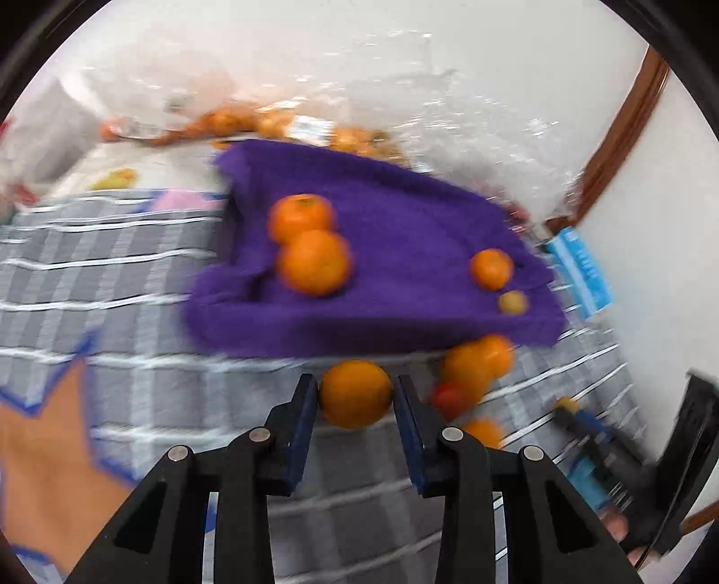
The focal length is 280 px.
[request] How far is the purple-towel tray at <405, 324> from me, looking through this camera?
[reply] 0.151 m
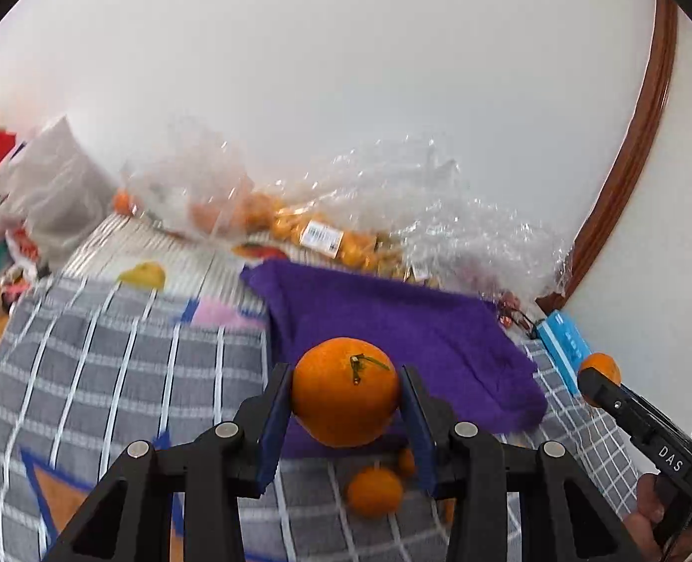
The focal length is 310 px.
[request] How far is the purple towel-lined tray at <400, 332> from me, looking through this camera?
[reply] 0.365 m
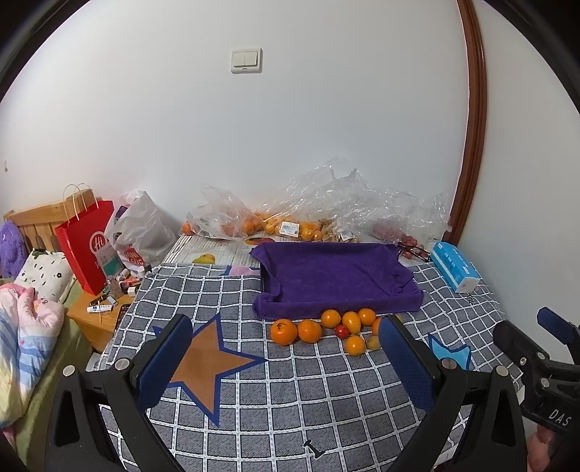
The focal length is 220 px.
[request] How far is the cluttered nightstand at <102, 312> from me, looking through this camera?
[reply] 0.525 m
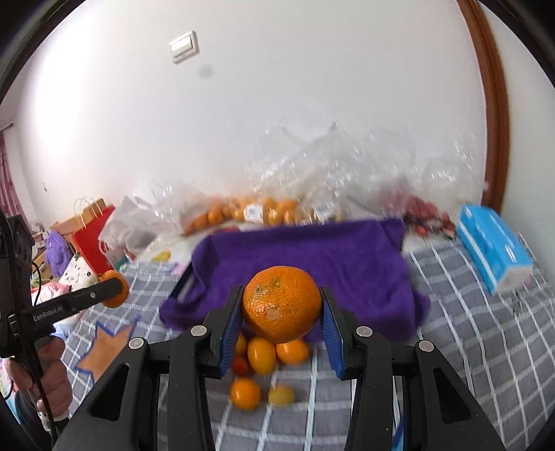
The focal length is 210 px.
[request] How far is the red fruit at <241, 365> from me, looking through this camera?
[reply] 0.199 m
